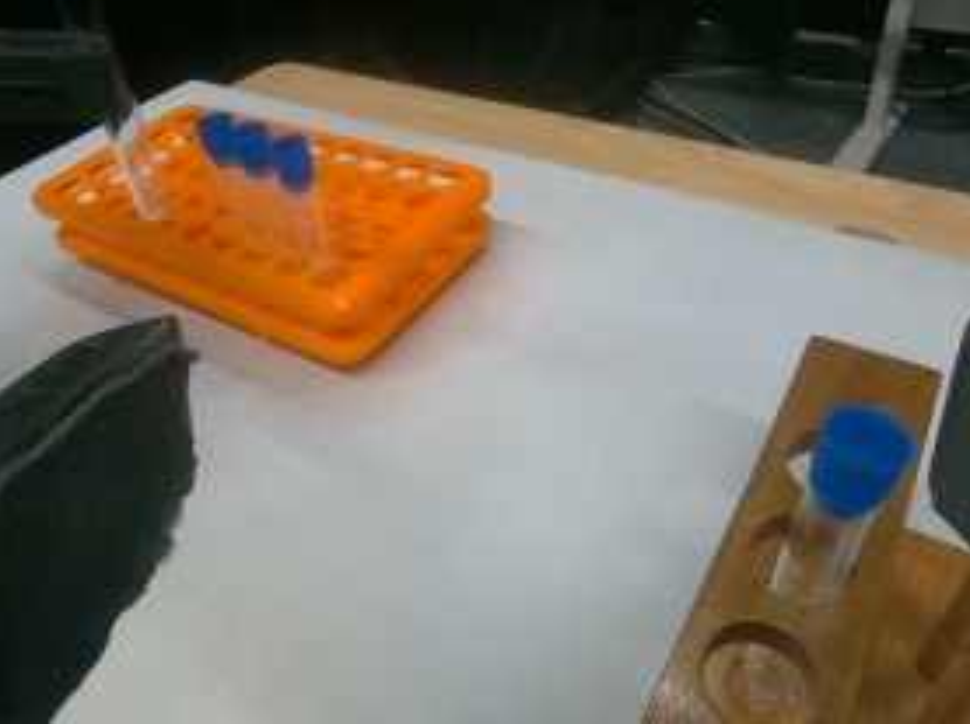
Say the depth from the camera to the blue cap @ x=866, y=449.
0.142 m

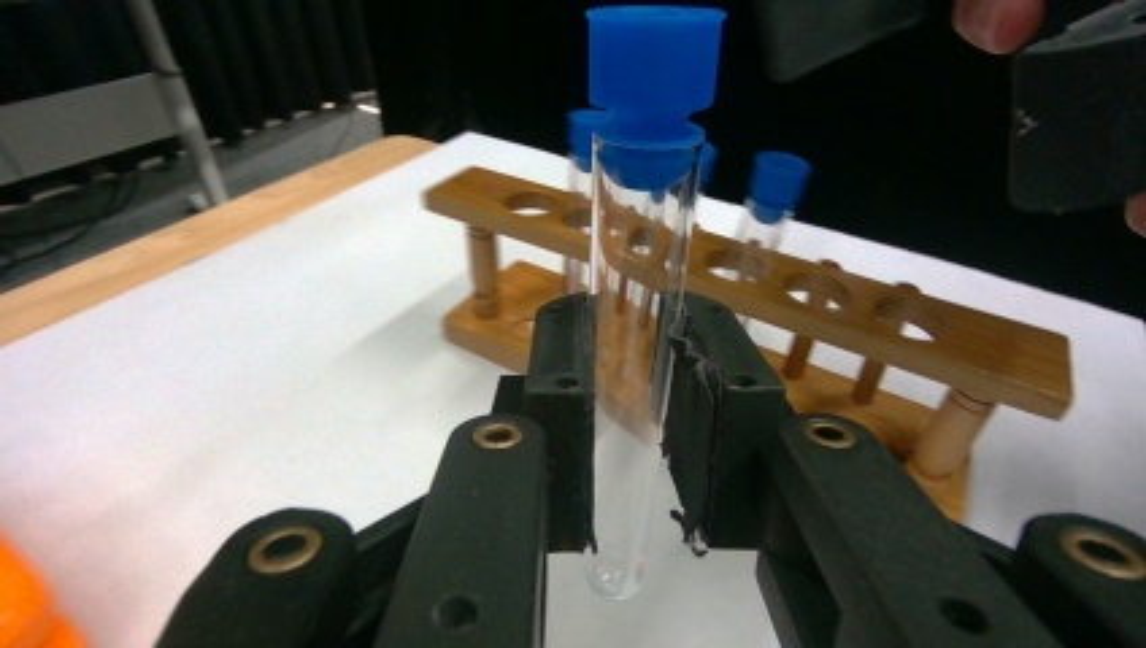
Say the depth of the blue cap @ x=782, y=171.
0.188 m

